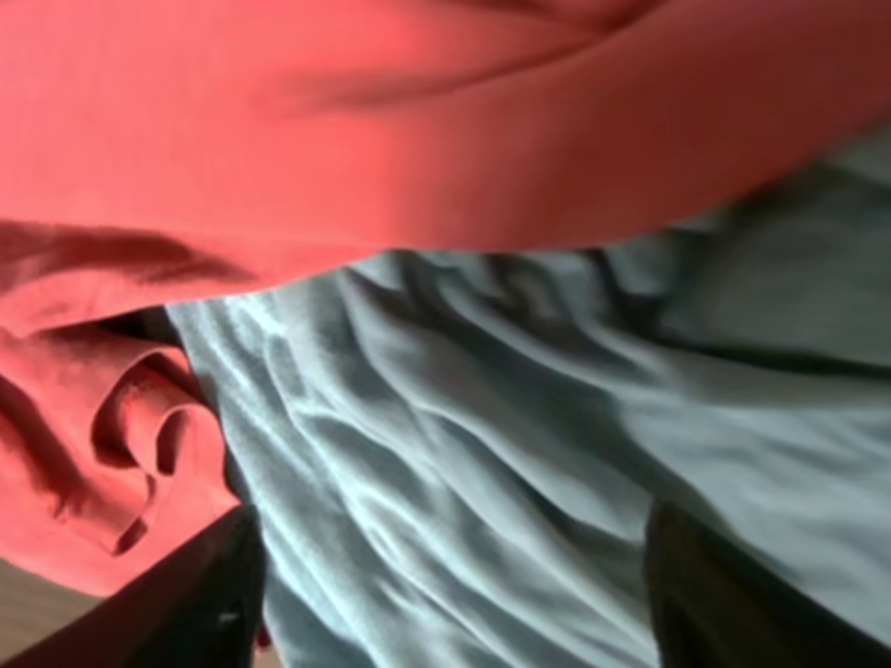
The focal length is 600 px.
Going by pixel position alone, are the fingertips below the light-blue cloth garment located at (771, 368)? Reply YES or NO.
YES

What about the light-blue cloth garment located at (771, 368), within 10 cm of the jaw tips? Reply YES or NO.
YES

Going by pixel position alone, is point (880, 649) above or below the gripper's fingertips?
below

